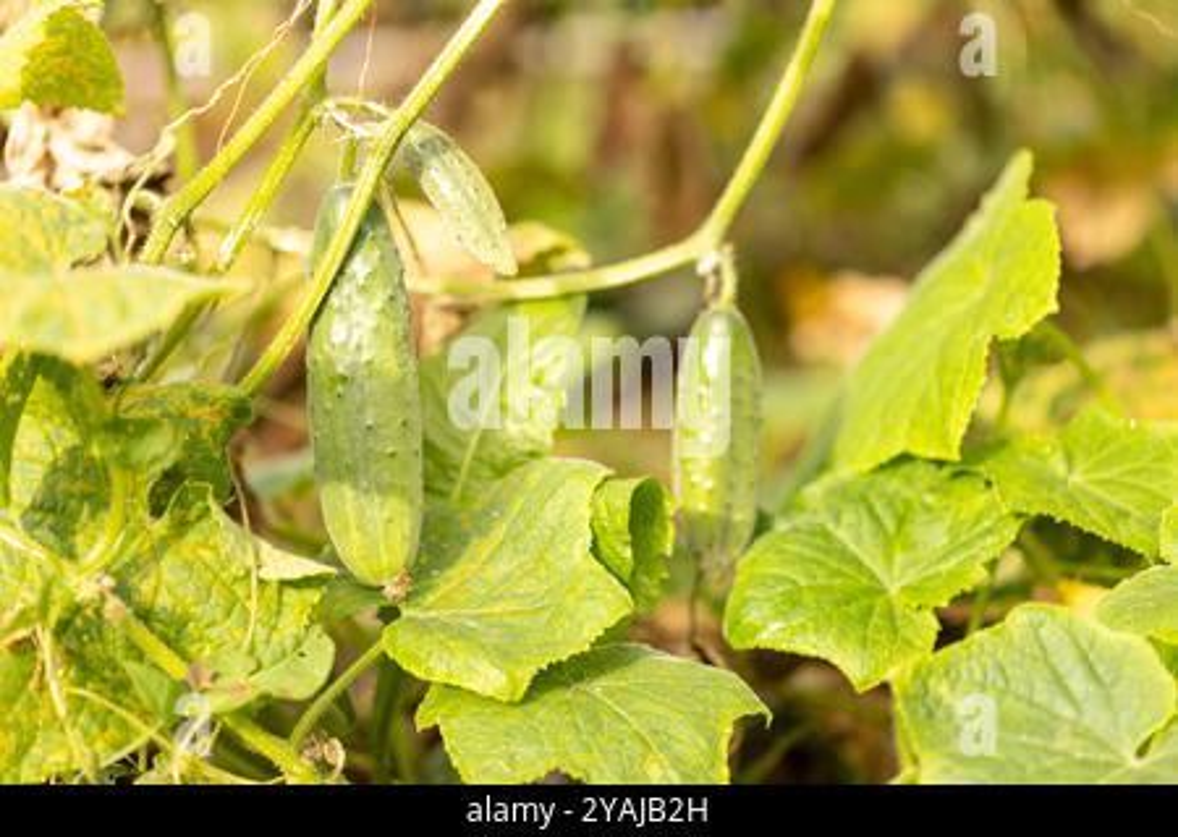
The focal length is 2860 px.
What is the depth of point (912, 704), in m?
0.782
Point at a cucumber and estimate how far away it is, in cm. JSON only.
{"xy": [365, 406], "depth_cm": 79.4}
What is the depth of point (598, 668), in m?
0.810
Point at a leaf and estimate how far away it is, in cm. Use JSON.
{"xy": [598, 723], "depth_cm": 77.5}
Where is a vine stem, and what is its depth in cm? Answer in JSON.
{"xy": [333, 694], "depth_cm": 79.0}
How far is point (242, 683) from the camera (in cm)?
76.1
